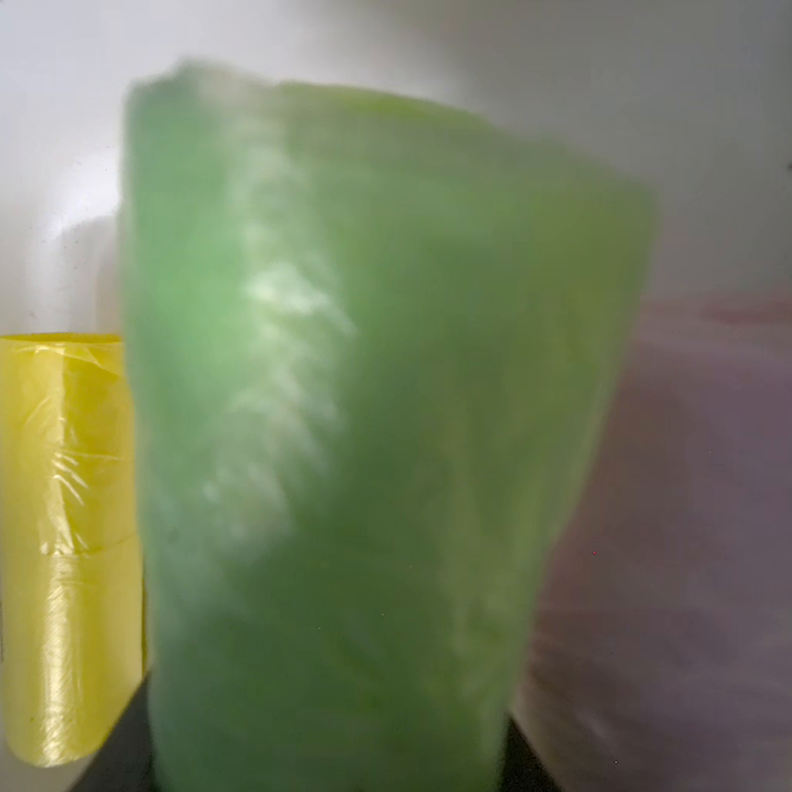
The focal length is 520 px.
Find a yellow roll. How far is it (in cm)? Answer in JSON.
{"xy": [66, 458], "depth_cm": 15.5}
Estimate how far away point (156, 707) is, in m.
0.061
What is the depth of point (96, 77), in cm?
12.8
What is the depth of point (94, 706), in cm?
16.0
